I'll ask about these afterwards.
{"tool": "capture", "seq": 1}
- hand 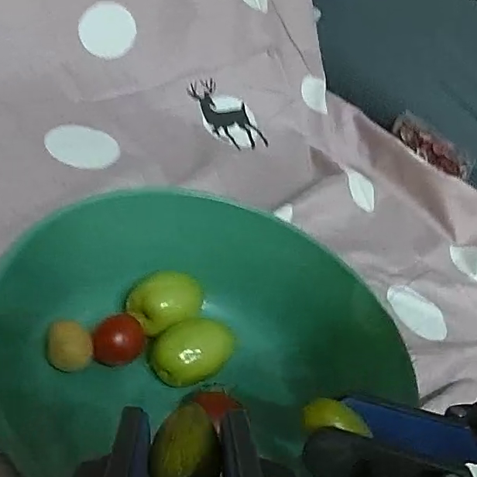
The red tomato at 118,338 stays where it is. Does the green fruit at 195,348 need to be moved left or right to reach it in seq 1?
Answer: left
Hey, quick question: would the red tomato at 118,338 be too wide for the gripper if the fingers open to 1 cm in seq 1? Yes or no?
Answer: yes
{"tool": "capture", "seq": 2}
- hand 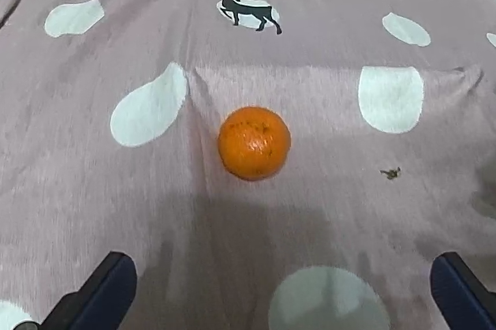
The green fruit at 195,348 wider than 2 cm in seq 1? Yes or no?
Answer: yes
